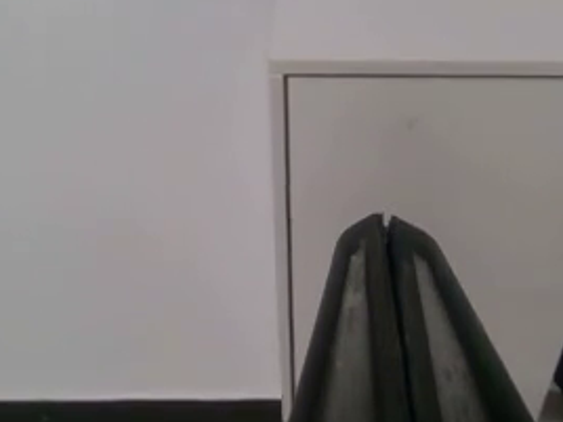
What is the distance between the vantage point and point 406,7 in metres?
0.492

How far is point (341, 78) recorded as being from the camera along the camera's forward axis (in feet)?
1.389

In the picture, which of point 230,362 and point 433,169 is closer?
point 433,169

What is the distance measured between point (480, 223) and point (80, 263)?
0.557 m

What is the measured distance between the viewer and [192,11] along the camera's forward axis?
0.693 meters

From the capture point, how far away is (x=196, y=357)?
0.978 metres

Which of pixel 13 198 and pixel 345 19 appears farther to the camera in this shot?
pixel 13 198

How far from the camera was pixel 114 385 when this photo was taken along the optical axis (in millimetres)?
1017

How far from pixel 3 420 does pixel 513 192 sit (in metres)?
0.890

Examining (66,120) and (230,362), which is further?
(230,362)

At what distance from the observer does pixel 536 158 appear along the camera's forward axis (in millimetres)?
458

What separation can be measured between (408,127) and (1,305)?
681 millimetres

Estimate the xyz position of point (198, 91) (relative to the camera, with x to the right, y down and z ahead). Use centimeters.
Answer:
(-8.4, -12.3, 73.8)

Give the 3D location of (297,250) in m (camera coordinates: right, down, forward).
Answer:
(0.012, 0.029, 0.502)

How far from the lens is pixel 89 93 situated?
74.6 cm

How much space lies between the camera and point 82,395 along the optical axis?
1029 mm

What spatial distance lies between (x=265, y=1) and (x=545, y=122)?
1.091 ft

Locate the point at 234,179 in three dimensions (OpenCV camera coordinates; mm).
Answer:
(-52, -35, 799)

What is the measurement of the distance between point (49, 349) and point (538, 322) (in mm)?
689

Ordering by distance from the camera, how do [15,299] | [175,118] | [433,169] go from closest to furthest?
[433,169] < [175,118] < [15,299]

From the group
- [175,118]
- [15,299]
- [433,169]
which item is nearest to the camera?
[433,169]

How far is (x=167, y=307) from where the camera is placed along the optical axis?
3.024 ft

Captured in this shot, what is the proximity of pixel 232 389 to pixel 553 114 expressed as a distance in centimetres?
70.9
